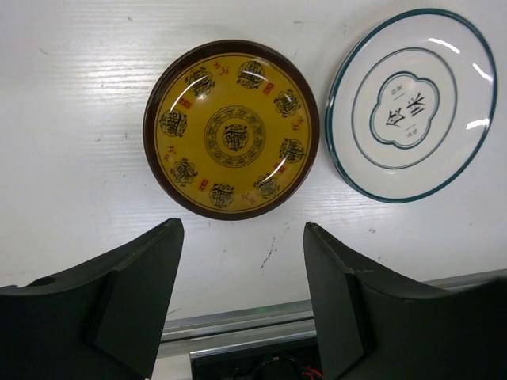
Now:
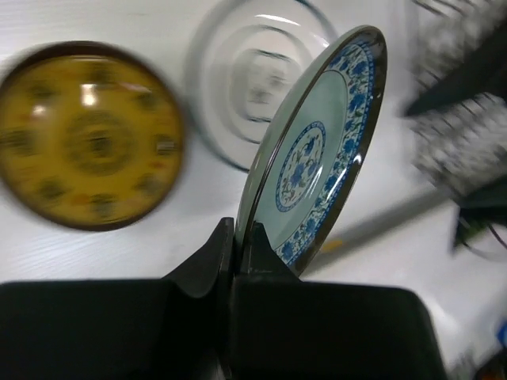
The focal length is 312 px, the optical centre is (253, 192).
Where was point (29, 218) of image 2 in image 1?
[158, 191]
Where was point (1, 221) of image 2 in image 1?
[136, 188]
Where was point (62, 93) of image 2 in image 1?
[217, 84]
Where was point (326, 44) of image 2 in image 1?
[483, 76]
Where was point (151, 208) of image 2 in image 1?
[264, 208]
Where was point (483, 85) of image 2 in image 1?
out of view
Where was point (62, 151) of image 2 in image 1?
[202, 137]
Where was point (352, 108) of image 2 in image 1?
out of view
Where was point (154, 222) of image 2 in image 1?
[260, 221]
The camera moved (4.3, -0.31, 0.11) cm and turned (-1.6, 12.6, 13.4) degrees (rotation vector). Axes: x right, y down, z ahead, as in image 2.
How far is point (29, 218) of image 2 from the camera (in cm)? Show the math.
In image 1: (158, 191)
Lens distortion: small
With the camera's turn undone = (158, 191) rotated by (1.6, -12.6, -13.4) degrees = (79, 215)
Disparity in x = 79 - 29 = 50 px
Pixels from centre = 79 - 253 = -174 px
Depth = (focal length * move right - pixels from centre * move ahead) / disparity = (312 * 4.3 - (-174) * 0.11) / 50 = (1341.6 - (-19.14)) / 50 = 1360.74 / 50 = 27.2 cm
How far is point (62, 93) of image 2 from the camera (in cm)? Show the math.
In image 1: (217, 84)
Lens distortion: small
With the camera's turn undone = (217, 84) rotated by (1.6, -12.6, -13.4) degrees = (117, 88)
Disparity in x = 117 - 62 = 55 px
Pixels from centre = 117 - 253 = -136 px
Depth = (focal length * move right - pixels from centre * move ahead) / disparity = (312 * 4.3 - (-136) * 0.11) / 55 = (1341.6 - (-14.96)) / 55 = 1356.56 / 55 = 24.7 cm
